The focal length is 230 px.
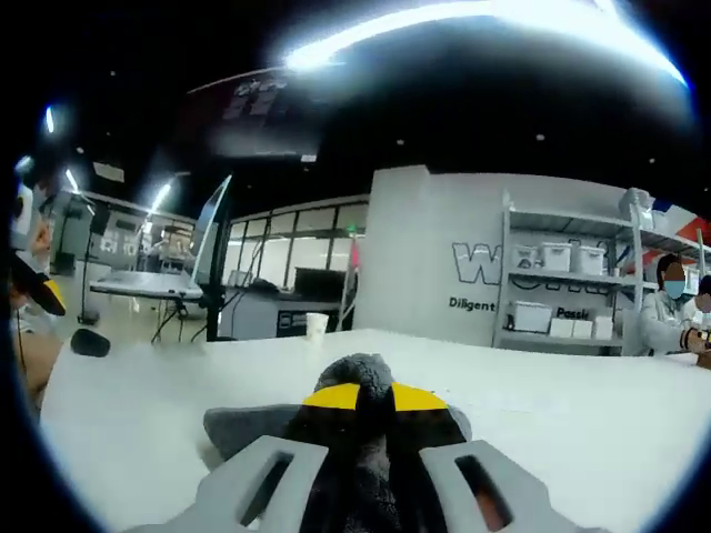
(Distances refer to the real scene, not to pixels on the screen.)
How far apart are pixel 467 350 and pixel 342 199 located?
3491mm

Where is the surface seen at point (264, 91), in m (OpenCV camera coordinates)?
(-0.273, -0.491, 0.434)

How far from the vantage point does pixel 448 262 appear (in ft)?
8.435

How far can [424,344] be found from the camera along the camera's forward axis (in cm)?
88.8

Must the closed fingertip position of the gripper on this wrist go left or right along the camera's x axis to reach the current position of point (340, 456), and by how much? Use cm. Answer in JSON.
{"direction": "left", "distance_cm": 1.9}

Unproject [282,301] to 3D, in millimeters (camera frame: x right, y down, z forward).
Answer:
(-821, 236, 2157)

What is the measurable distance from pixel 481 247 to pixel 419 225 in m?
0.775

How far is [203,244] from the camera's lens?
376 millimetres

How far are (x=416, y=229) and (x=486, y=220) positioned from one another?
846mm

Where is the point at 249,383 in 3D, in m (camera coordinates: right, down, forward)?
(-0.196, 0.177, 0.326)

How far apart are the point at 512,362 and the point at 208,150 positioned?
109.5cm

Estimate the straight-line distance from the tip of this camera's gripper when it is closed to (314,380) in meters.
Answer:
0.329

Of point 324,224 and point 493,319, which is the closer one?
point 493,319

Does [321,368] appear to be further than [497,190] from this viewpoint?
No

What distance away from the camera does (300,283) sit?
3.696 meters

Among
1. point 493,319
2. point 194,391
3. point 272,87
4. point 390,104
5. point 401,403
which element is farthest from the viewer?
point 493,319

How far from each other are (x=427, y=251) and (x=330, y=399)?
271.6 centimetres

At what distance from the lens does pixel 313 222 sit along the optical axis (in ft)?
13.705

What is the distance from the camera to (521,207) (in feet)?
7.277

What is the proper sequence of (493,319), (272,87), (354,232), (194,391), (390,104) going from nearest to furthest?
(194,391) < (272,87) < (390,104) < (493,319) < (354,232)

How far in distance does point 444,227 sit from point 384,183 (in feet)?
3.203

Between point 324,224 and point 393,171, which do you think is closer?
point 393,171

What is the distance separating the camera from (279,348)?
1.855 feet

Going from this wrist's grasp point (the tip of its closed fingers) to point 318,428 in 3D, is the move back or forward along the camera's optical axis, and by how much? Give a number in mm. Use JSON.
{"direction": "back", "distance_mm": 61}

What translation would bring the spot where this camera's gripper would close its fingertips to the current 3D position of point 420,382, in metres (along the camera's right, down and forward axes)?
(0.098, 0.167, 0.326)

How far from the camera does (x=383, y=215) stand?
2896 mm

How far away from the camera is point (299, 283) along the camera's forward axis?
3.706 metres
